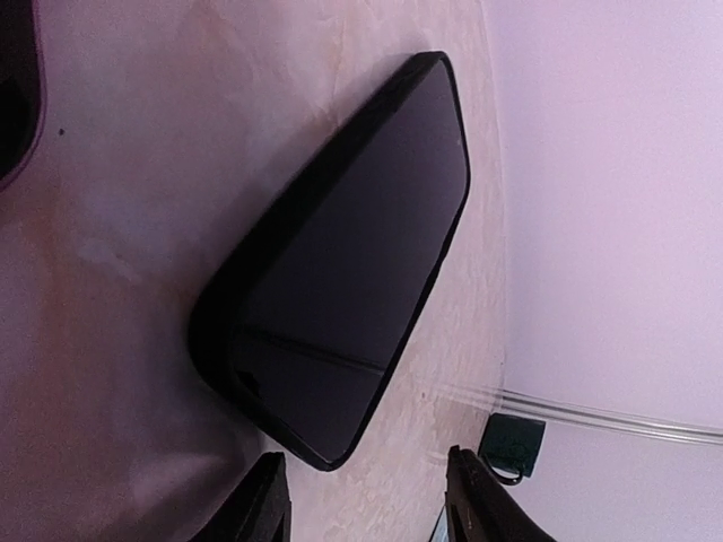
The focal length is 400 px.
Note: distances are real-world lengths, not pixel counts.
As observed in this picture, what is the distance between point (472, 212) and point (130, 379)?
232 mm

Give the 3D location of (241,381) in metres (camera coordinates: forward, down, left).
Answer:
(0.074, 0.021, 0.024)

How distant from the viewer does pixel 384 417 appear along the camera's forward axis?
17.3cm

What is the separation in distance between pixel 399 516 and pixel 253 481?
19.4cm

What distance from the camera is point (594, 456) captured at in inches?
24.89

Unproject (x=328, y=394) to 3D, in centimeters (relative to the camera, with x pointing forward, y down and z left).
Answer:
(10.2, 3.2, 0.9)

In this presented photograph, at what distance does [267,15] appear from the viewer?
0.250 feet

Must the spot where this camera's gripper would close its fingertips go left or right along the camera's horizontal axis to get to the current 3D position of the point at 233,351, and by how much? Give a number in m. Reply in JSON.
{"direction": "left", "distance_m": 0.025}

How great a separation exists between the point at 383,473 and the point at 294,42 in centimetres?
19.0

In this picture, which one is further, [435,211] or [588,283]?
[588,283]

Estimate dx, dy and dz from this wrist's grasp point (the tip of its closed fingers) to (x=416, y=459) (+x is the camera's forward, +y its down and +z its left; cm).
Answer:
(14.0, 6.8, -3.3)

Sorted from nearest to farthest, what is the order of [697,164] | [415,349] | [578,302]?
1. [415,349]
2. [697,164]
3. [578,302]

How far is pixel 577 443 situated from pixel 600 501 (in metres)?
0.133

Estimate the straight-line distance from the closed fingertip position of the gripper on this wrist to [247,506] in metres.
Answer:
0.036

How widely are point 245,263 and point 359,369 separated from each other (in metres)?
0.055

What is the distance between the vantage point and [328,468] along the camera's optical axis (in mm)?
109

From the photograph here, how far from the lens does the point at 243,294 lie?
0.237 ft

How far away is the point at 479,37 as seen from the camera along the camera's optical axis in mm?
230

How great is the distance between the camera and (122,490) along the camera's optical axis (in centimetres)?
6.1

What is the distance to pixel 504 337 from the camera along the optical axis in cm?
51.7

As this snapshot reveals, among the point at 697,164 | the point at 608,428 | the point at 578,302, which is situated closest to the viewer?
the point at 697,164

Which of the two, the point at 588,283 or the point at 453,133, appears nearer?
the point at 453,133

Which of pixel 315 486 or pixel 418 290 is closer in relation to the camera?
pixel 315 486

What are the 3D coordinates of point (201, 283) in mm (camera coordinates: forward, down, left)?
(75, 2, 32)

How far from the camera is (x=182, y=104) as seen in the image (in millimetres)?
64

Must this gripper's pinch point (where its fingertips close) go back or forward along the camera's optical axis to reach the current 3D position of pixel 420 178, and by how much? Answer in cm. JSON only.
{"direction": "forward", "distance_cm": 4.2}

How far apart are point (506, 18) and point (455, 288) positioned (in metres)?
0.215
